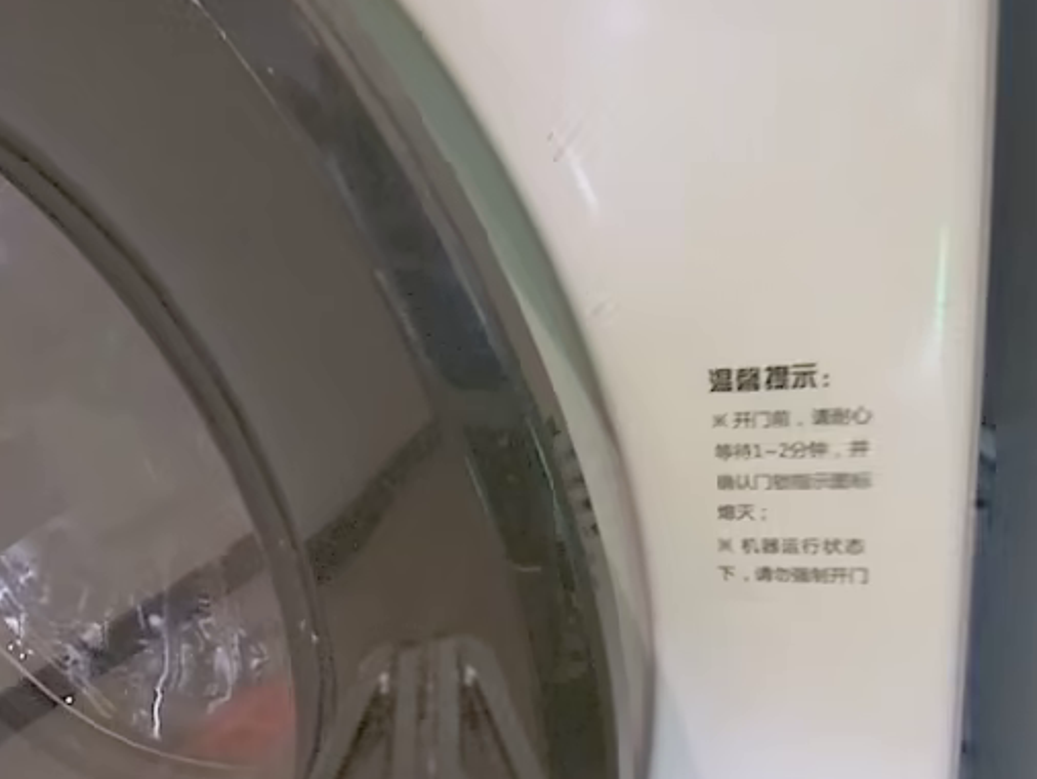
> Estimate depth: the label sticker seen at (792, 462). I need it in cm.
19.0 cm
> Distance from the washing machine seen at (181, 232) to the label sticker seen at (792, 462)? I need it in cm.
12.4 cm
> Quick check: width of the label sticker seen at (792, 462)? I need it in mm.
30 mm
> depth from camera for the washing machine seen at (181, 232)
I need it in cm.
19.0 cm
